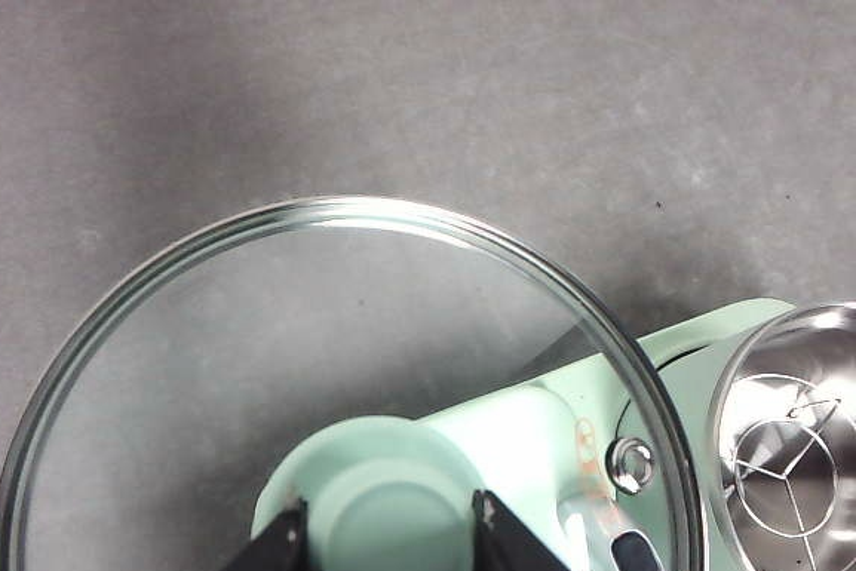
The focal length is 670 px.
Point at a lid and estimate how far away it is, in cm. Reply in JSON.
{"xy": [300, 318], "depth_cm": 36.9}
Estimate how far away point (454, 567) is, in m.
0.105
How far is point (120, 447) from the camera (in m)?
0.334
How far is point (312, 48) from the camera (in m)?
0.391
